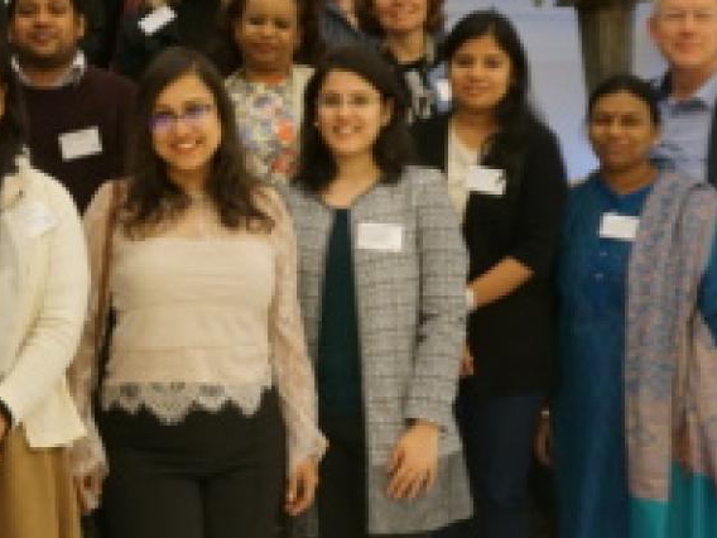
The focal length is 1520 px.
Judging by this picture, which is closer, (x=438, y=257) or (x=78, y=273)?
(x=78, y=273)

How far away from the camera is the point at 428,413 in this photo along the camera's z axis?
3186mm

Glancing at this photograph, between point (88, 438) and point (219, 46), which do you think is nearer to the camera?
point (88, 438)

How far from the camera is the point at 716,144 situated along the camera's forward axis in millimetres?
4084

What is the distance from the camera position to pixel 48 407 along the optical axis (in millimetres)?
2675

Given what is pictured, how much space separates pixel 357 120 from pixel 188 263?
1.78ft

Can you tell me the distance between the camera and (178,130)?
2861 millimetres

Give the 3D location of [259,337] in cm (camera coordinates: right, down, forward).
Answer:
(-19, 13, 293)

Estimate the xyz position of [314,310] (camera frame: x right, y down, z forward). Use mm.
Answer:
(-95, 85, 3218)

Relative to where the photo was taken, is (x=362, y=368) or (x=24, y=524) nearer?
(x=24, y=524)

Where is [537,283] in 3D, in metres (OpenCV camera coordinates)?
(0.40, 0.03, 3.73)

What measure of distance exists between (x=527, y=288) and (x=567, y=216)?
219mm

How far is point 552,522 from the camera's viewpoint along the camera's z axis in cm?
427

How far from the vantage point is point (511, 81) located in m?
3.71

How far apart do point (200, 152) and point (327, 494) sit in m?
0.79

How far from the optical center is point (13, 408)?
8.48 feet

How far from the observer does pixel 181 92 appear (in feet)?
9.44

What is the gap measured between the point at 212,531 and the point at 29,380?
506 mm

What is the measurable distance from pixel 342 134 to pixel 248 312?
50 cm

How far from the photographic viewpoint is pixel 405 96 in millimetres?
3301

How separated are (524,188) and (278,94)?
24.2 inches
